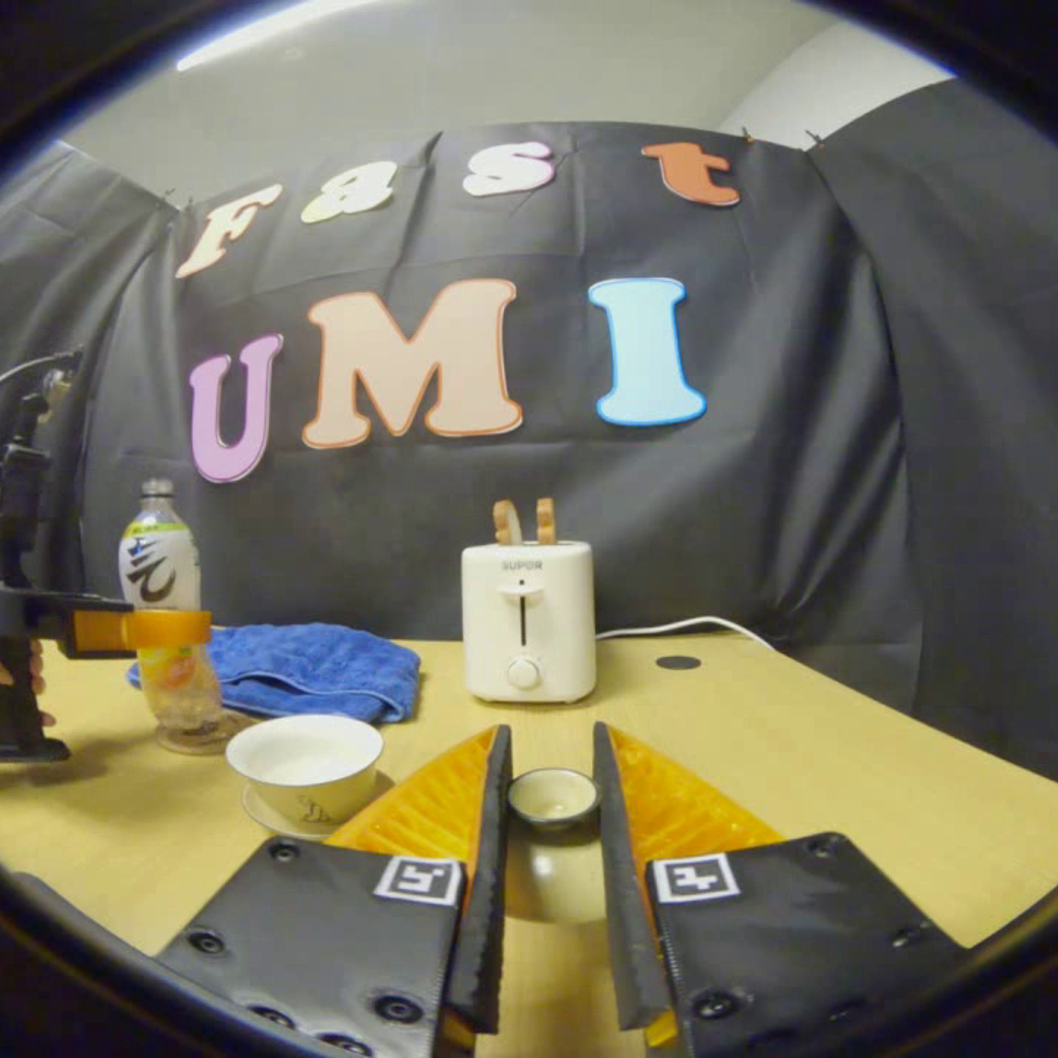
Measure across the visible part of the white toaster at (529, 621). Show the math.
Physical span ~ 13.7 cm
Edge pixels: (463, 624), (594, 620)
Apparent span = sqrt((594 - 463)**2 + (624 - 620)**2) = 131 px
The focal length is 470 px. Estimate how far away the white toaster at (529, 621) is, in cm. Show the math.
Depth = focal length * physical span / apparent span = 470 * 13.7 / 131 = 49.2 cm
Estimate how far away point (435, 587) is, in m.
0.786
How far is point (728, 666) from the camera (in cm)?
57.9
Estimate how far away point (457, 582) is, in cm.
78.6
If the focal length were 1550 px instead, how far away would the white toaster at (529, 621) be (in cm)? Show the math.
Depth = focal length * physical span / apparent span = 1550 * 13.7 / 131 = 162.1 cm
